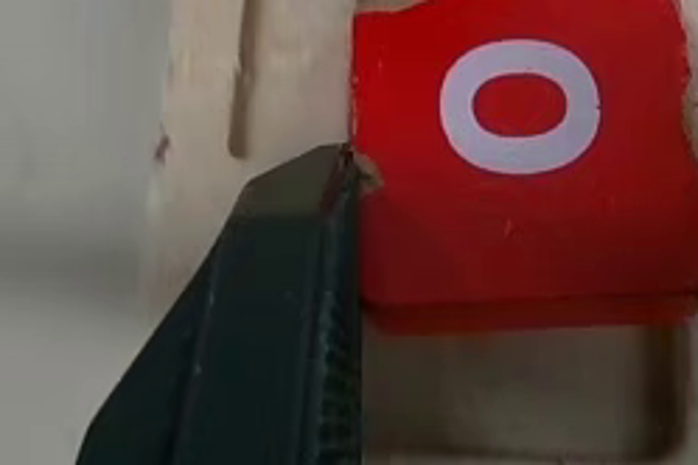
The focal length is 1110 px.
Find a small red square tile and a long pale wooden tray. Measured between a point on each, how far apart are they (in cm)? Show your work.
Small red square tile: at (536, 200), depth ≈ 9.1 cm
Long pale wooden tray: at (519, 424), depth ≈ 10.3 cm
Offset in the image plane ≈ 2.2 cm
Depth offset = 10.3 - 9.1 = 1.2 cm
Distance = √(offset in the image plane² + depth offset²) = √(2.2² + 1.2²) = 2.5 cm
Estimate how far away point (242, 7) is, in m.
0.11
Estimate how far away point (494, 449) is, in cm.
10.2
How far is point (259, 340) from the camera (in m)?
0.07
